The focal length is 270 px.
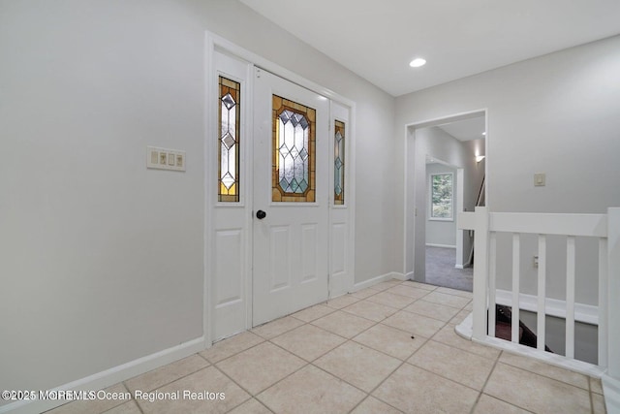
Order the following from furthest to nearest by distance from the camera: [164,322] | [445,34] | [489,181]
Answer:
[489,181]
[445,34]
[164,322]

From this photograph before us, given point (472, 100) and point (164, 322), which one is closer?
point (164, 322)

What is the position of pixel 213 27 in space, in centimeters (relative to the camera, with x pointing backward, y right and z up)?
(-190, -67, 125)

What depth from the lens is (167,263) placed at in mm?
1690

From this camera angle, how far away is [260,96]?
2207 millimetres

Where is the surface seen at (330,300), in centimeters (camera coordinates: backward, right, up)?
(-284, 22, -96)

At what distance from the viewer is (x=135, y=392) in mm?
1427

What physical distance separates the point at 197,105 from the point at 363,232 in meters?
2.25

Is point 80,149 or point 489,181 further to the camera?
point 489,181

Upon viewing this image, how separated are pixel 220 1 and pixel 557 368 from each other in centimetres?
324

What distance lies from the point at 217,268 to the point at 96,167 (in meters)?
0.95

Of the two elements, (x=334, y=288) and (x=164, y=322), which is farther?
(x=334, y=288)

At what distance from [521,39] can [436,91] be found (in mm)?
1023

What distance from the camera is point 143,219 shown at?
1598 mm

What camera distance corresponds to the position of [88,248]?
4.65 feet

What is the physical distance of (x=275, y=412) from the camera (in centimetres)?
129

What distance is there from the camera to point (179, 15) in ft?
5.70

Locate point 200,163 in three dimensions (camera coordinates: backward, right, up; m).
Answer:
(-1.83, -0.74, 0.29)

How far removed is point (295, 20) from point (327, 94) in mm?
730

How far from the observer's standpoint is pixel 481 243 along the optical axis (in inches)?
77.7

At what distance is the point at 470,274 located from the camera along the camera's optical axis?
4.66 metres

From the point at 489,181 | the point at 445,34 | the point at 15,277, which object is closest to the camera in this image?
the point at 15,277

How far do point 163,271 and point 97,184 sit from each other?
1.99ft
